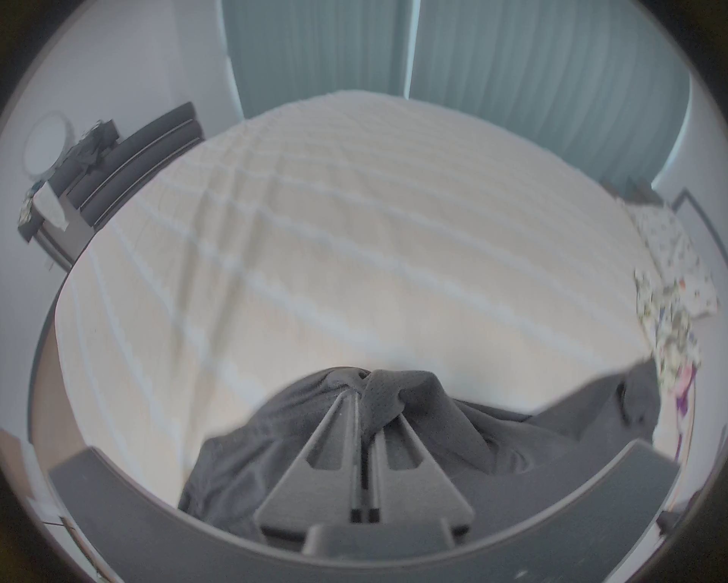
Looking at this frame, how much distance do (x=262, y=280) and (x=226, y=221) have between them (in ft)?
0.379

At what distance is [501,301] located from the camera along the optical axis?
0.172m

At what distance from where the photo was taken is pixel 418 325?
0.518ft

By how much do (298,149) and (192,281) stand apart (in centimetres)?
30.5

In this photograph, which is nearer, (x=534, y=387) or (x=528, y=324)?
(x=534, y=387)

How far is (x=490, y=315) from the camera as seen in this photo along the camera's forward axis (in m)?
0.164

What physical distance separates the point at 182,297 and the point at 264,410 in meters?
0.143

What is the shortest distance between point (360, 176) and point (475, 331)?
9.87 inches

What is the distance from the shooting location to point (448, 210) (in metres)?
0.234

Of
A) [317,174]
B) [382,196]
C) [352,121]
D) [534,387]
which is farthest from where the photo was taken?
[352,121]

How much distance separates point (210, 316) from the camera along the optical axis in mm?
150

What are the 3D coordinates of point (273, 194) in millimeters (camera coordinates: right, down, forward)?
(-122, -133, 238)

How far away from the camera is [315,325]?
0.155m

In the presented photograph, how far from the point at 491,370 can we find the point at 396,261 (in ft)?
0.429

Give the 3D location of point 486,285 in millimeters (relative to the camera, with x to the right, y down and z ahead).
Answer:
(125, -6, 180)

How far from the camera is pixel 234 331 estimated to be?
146 millimetres

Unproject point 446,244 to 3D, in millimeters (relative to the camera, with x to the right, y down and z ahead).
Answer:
(91, -52, 203)

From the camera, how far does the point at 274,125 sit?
40.9 centimetres

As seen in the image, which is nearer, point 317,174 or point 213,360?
point 213,360

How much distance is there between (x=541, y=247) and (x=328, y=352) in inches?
12.16

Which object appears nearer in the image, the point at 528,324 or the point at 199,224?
the point at 528,324

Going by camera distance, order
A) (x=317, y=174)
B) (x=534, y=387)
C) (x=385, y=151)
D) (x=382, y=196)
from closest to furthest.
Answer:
(x=534, y=387) → (x=382, y=196) → (x=317, y=174) → (x=385, y=151)

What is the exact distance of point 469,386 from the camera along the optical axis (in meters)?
0.134
